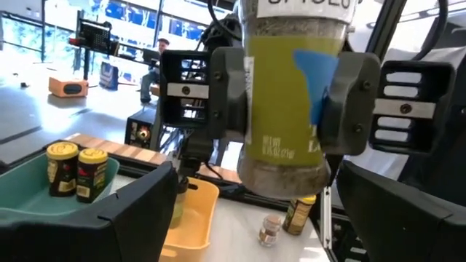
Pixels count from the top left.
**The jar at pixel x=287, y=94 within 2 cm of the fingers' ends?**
no

